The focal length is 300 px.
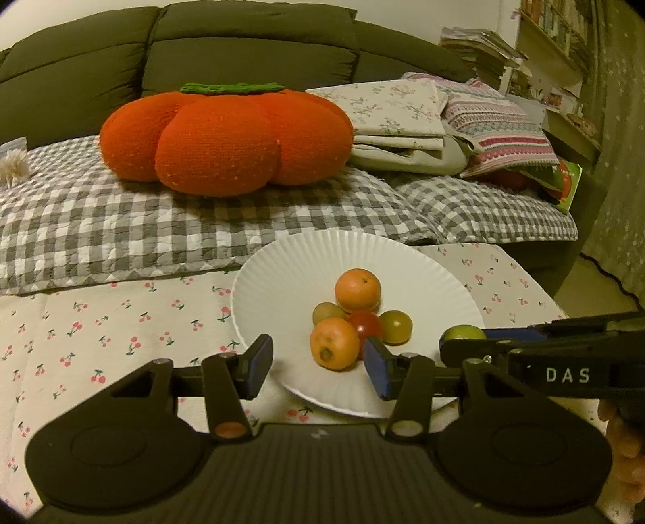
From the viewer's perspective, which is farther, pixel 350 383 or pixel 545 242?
pixel 545 242

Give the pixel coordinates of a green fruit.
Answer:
(462, 333)

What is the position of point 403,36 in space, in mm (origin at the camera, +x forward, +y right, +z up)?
(752, 284, 788)

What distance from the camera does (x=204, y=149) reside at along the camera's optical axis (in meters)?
0.250

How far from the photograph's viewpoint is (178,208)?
11.45 inches

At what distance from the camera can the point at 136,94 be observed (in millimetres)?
576

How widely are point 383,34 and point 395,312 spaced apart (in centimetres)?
93.3

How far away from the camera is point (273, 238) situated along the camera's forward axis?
31.0 cm

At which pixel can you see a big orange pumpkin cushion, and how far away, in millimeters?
(226, 136), 257 millimeters

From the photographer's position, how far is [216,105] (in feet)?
0.895

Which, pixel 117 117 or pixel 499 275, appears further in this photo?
pixel 499 275

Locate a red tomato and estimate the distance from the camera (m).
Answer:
(367,324), 0.222 m

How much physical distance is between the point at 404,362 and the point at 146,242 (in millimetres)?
265

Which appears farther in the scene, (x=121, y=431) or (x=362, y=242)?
(x=362, y=242)

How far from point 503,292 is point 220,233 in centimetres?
34.4

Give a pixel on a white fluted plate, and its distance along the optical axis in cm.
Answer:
[281, 282], 26.5 cm

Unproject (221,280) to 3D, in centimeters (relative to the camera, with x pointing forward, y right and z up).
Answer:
(28.1, -9.4, -0.9)

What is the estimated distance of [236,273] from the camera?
29.3 cm

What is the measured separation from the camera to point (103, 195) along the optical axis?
270mm

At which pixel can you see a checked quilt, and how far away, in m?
(161,233), 0.271 m

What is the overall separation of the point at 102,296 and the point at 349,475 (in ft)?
0.943

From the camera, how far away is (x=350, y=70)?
0.710m
